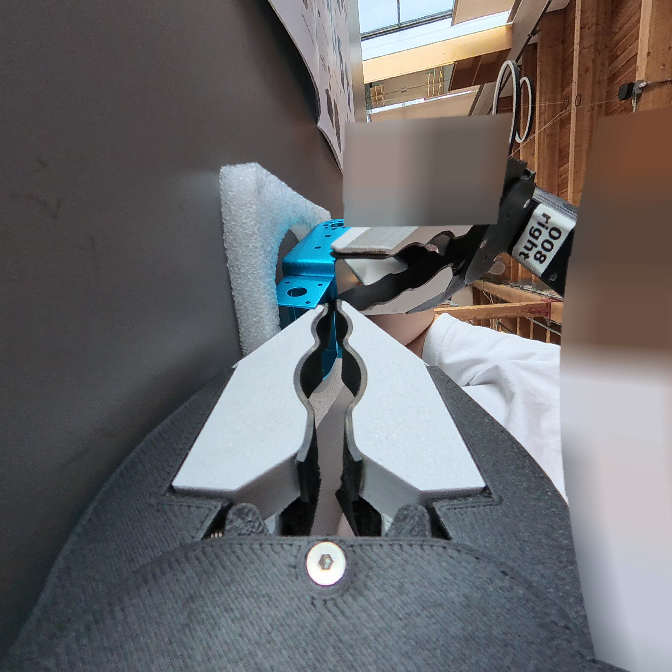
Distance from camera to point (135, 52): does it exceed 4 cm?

Yes.

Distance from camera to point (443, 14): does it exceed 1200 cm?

No.

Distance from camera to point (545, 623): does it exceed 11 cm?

No.

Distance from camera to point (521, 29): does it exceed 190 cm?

Yes.

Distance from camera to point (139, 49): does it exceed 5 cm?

Yes.

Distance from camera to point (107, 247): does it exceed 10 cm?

No.

